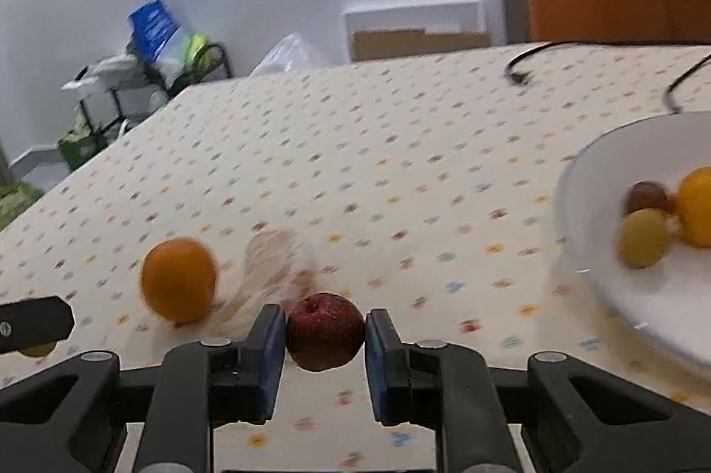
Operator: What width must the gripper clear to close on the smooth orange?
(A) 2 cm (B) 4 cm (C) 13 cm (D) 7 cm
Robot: (B)
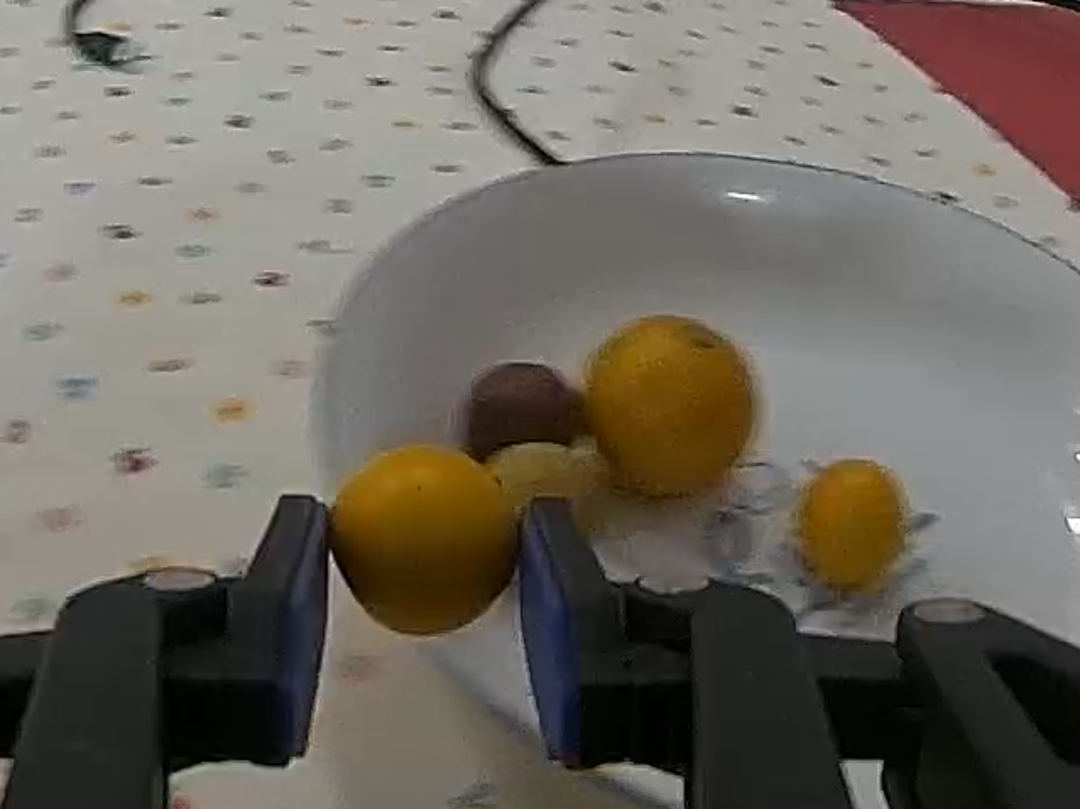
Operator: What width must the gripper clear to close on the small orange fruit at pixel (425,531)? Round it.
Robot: 2 cm
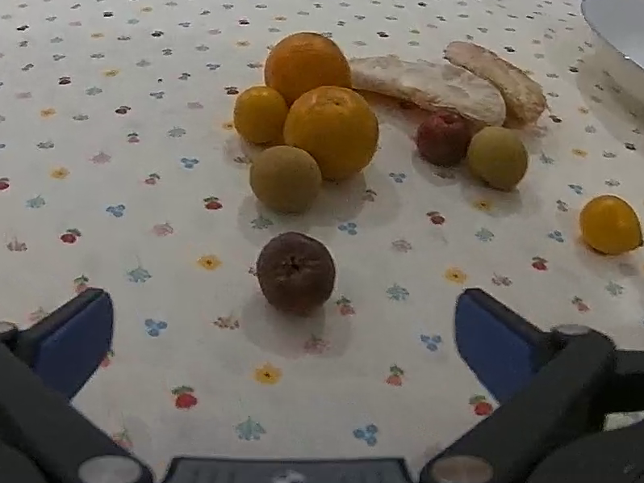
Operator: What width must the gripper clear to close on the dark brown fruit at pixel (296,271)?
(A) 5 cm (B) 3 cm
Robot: (B)
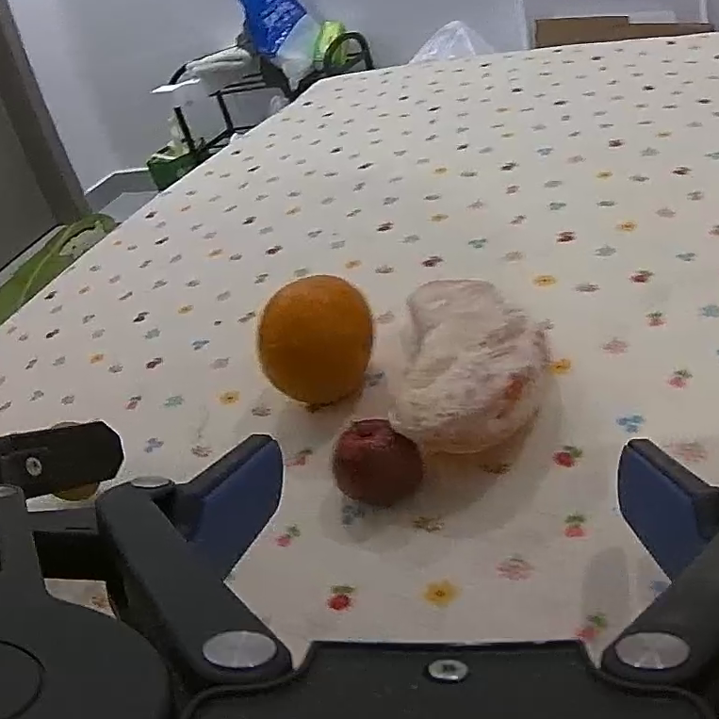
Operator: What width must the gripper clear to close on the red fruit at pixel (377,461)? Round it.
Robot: 3 cm
